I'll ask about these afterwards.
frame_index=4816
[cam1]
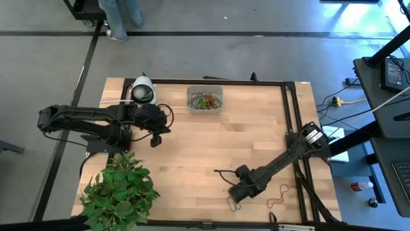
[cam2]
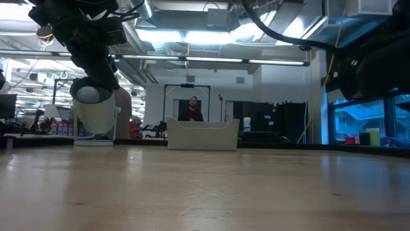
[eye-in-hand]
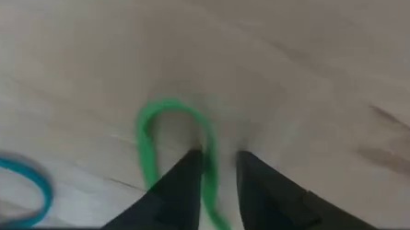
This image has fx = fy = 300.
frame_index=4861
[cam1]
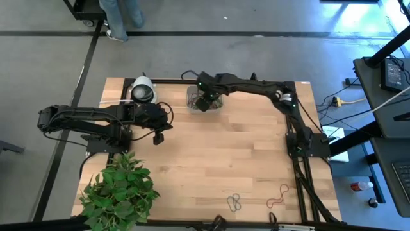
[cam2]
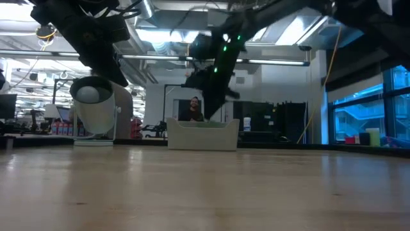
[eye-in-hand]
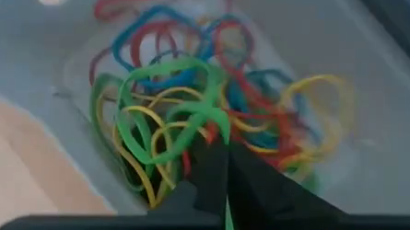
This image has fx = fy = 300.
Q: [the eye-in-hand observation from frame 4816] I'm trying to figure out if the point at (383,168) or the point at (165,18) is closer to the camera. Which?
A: The point at (165,18), I think.
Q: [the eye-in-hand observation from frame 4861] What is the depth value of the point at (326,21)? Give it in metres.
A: 0.201 m, roughly.
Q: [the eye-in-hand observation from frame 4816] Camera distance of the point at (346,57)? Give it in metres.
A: About 0.090 m from the camera.
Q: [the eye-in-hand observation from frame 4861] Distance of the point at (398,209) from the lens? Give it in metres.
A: About 0.200 m.
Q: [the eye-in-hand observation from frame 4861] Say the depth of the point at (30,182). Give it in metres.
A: The camera is 0.190 m from the point at (30,182).
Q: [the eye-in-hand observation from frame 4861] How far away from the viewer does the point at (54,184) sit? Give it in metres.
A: The point at (54,184) sits about 0.191 m away.
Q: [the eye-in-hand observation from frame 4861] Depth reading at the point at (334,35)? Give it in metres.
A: Close to 0.200 m.
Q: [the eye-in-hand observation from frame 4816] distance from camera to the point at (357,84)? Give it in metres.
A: Somewhere near 0.094 m.
